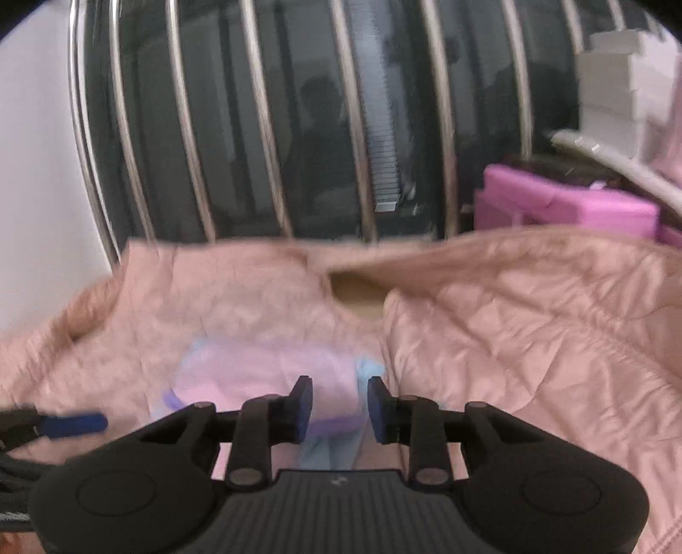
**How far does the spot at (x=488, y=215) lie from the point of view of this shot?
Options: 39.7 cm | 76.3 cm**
39.7 cm

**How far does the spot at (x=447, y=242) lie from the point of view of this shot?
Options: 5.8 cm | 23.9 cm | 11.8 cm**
23.9 cm

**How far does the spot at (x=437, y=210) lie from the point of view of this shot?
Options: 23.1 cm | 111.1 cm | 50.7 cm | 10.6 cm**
50.7 cm

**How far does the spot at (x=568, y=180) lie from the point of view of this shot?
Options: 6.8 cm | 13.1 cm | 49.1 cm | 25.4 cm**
25.4 cm

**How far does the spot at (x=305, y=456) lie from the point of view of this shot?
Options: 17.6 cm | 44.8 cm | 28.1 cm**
17.6 cm

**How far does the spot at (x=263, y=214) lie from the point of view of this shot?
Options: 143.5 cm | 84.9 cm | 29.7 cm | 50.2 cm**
50.2 cm

